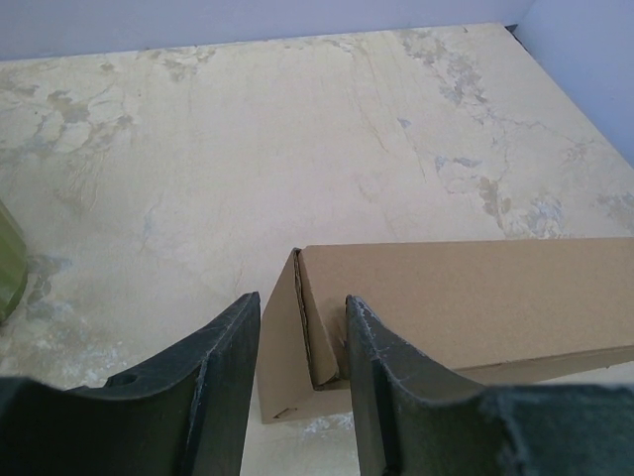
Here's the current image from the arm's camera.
Input: What's the z-distance of the paper box located at <467, 297> from the camera? Use millimeters. Format: JSON
Output: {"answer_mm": 172}
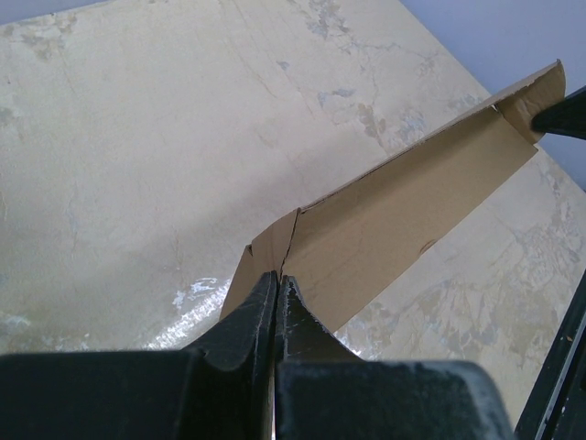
Input: What's the z-distance of the paper box located at <403, 211> from the camera? Use millimeters. Format: JSON
Output: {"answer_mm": 219}
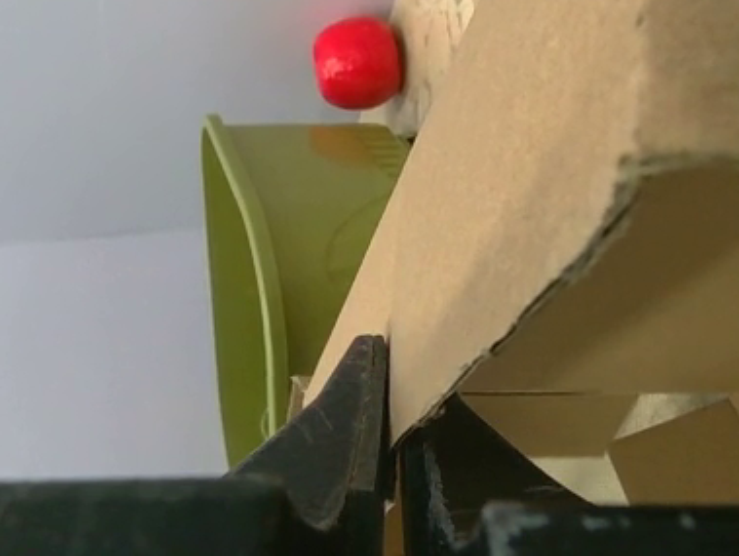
Input: What's the z-distance of the small red ball located at <357, 61> from the camera? Use millimeters. Format: JSON
Output: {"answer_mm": 608}
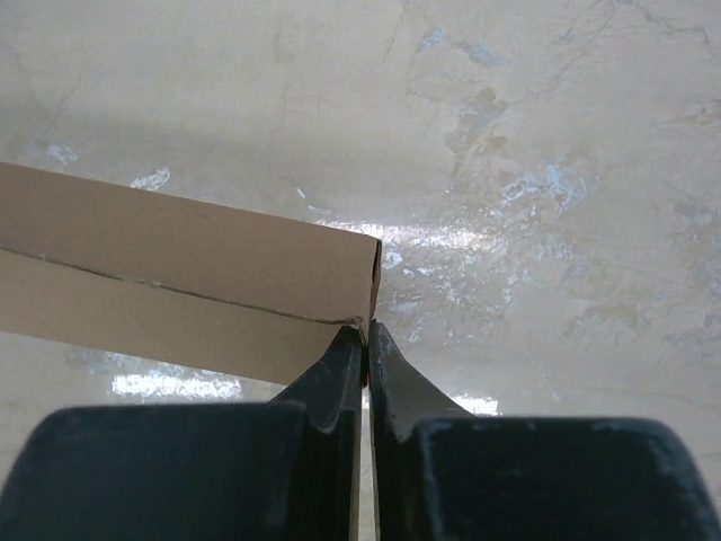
Input: What's the z-distance of the point at <142, 225> from the camera? Use millimeters. Format: JSON
Output: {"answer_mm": 157}
